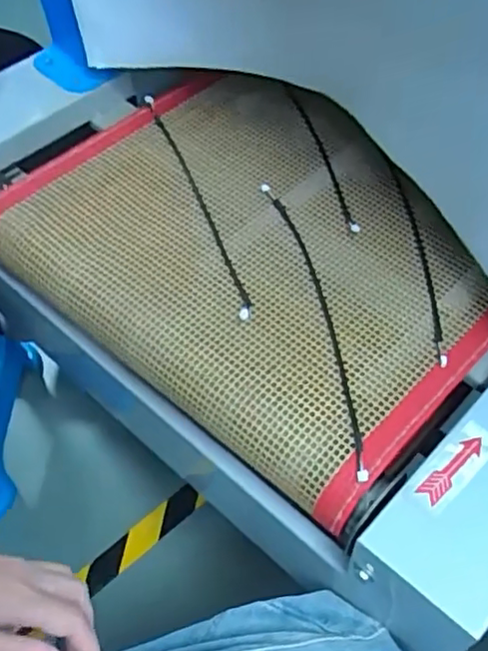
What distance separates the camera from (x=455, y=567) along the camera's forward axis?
0.349m

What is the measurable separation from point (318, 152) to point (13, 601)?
439 mm

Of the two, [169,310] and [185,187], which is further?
[185,187]

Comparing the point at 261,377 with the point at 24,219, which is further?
the point at 24,219

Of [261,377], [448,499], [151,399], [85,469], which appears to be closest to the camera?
[448,499]

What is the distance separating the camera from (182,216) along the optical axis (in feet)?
1.780

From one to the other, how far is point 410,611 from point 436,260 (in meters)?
0.270

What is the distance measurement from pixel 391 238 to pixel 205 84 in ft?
0.781

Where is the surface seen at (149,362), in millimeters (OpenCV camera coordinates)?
(-69, 28, 476)

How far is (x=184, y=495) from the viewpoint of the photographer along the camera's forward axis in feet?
3.297

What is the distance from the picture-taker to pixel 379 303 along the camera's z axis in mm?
483

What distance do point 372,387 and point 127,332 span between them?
185 millimetres

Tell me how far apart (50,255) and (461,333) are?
1.068 ft

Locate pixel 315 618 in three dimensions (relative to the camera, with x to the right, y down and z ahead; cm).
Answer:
(5.2, 21.2, 44.3)

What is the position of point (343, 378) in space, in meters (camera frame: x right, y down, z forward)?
(0.070, 0.038, 0.444)

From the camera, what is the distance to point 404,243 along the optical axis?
0.520 m

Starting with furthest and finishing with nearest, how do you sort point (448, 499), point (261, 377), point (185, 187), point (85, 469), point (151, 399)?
point (85, 469) → point (185, 187) → point (151, 399) → point (261, 377) → point (448, 499)

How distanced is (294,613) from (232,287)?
24.8 cm

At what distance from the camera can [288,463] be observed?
41.5 centimetres

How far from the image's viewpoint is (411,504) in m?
0.373

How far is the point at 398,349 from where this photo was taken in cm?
45.5

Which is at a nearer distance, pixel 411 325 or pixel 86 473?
pixel 411 325

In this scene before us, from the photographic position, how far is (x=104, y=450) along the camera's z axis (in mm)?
1097
